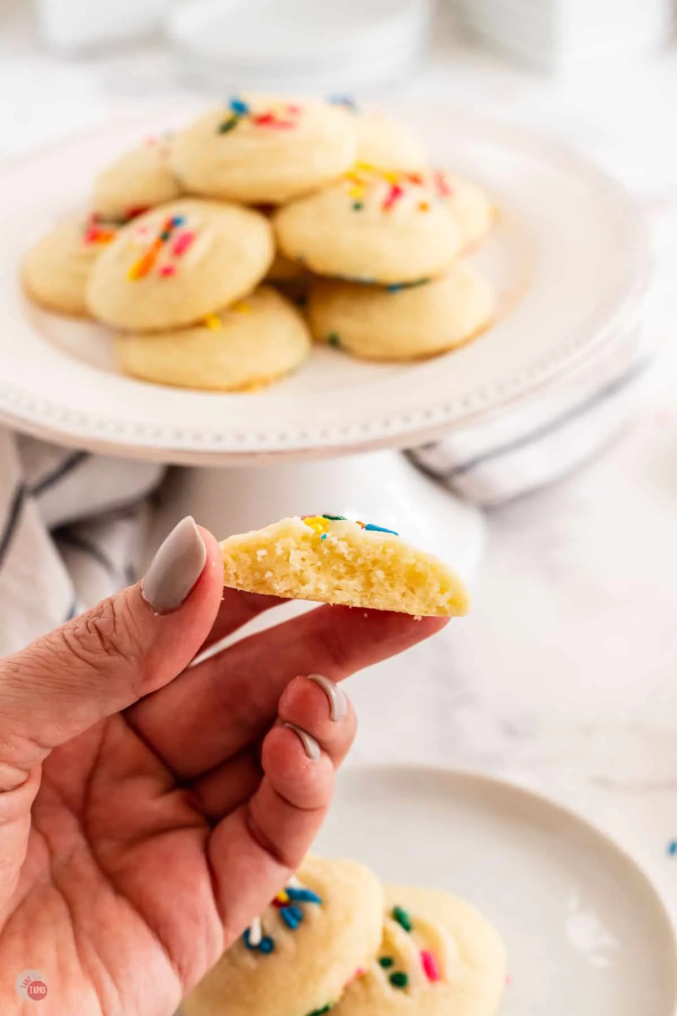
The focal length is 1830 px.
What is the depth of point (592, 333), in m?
0.557
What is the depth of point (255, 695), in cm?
48.3
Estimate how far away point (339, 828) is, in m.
0.524
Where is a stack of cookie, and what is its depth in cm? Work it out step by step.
Location: (274, 233)
Edges: (22, 266), (489, 226)
Apparent size = sqrt((489 - 22)^2 + (266 - 226)^2) = 469 px
Actual size ≈ 15.5 cm
Depth = focal length * actual size / apparent size = 1830 * 15.5 / 469 = 60.5 cm
